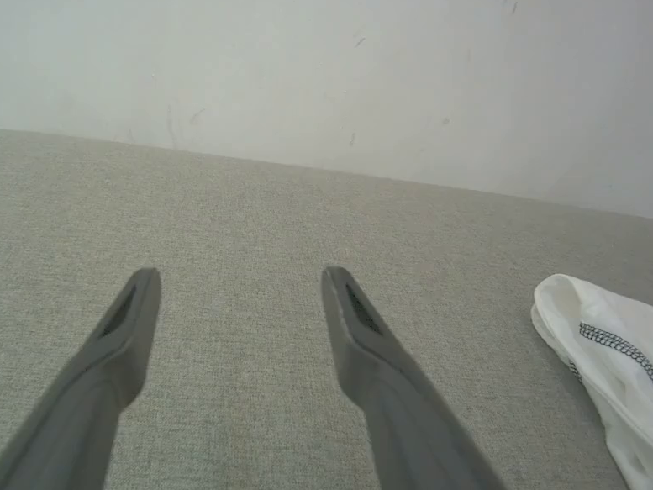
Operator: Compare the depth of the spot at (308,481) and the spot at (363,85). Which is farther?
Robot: The spot at (363,85).
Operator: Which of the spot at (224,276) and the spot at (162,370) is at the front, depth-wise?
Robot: The spot at (162,370).
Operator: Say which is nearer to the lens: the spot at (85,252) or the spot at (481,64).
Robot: The spot at (85,252).
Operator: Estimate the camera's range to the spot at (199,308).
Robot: Approximately 9.4 inches.
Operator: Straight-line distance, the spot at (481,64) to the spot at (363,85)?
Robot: Approximately 6.2 inches.
